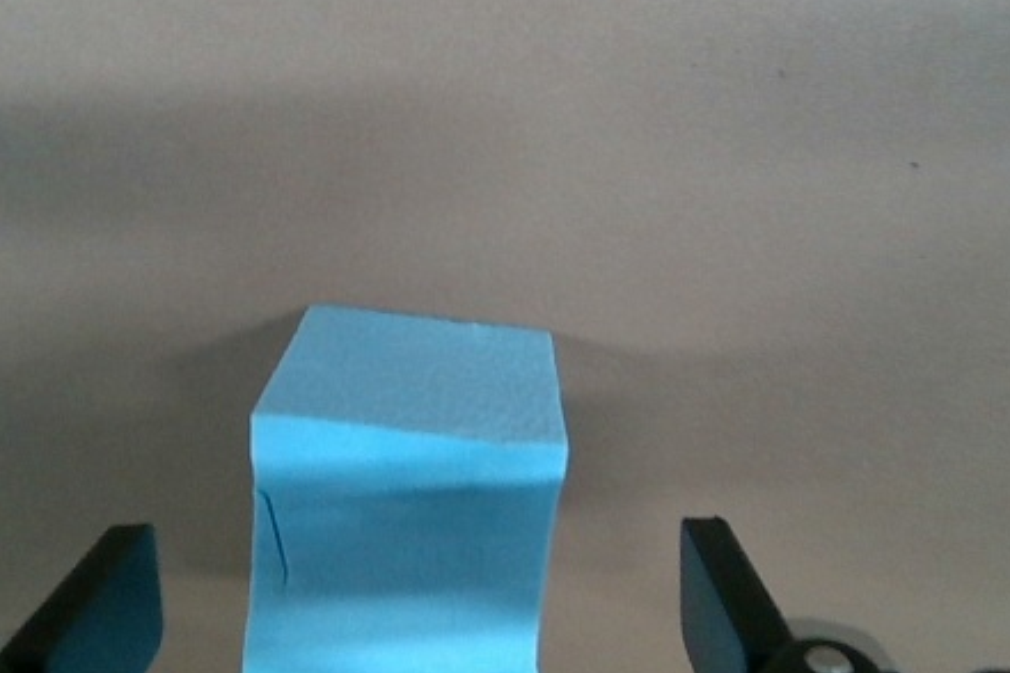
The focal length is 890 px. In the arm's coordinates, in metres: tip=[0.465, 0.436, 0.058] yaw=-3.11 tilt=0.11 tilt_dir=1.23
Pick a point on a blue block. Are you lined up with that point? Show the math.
Blue block: pixel (406, 536)
Spot straight below the gripper: (421, 537)
Offset right in the image ≈ -0.003 m
Offset up in the image ≈ 0.000 m
Image right, in the arm's axes = (cos(yaw), sin(yaw)) = (cos(-3.11), sin(-3.11)) = (-1.000, -0.032)
Image up, in the arm's axes = (-sin(yaw), cos(yaw)) = (0.032, -1.000)
Move = offset right × image right + offset up × image up = -0.003 × (-1.000, -0.032) + 0.000 × (0.032, -1.000) = (0.003, 0.000) m
Goal = tip + move = (0.465, 0.436) + (0.003, 0.000) = (0.468, 0.436) m
Distance to move = √(0.003² + 0.000²) = 0.003 m
Lined up (within 0.02 m)? 0.003 < 0.02, so yes
